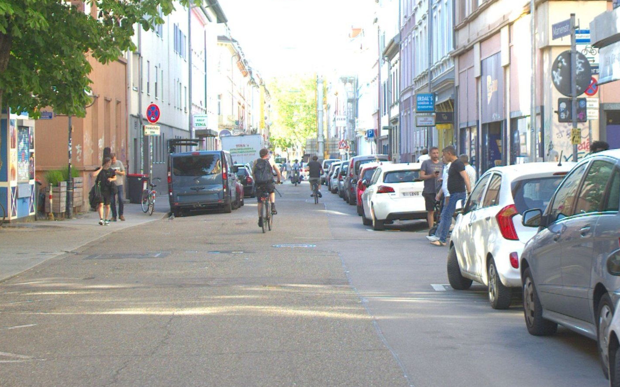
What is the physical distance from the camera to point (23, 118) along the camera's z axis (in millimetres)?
34760

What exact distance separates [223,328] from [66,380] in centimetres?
307

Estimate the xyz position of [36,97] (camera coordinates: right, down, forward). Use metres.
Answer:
(-5.89, -2.05, 32.34)

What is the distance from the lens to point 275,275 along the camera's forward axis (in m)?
19.7

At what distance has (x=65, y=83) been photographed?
33.0 m

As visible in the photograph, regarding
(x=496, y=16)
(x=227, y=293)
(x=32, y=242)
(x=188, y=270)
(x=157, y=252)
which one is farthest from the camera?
(x=496, y=16)

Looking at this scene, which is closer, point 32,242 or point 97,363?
point 97,363

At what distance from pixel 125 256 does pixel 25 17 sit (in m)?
5.91

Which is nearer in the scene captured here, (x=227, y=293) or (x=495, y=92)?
(x=227, y=293)

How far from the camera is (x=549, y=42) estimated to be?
34053 millimetres

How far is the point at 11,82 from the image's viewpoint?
31.4 m

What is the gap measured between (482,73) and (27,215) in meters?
17.6

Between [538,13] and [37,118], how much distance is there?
12141 mm

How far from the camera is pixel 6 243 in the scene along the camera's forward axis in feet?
89.9

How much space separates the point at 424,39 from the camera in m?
74.9

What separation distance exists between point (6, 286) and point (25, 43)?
13.4 metres

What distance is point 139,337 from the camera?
12.9 metres

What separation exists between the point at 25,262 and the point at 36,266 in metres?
0.96

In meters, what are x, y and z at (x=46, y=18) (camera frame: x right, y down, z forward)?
(-4.92, -3.25, 27.93)

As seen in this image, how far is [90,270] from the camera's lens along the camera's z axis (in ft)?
69.8

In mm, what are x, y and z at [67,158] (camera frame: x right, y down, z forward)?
(-7179, -1024, 44263)

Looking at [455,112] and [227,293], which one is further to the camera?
[455,112]

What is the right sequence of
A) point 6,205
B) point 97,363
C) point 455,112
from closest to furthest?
point 97,363 < point 6,205 < point 455,112
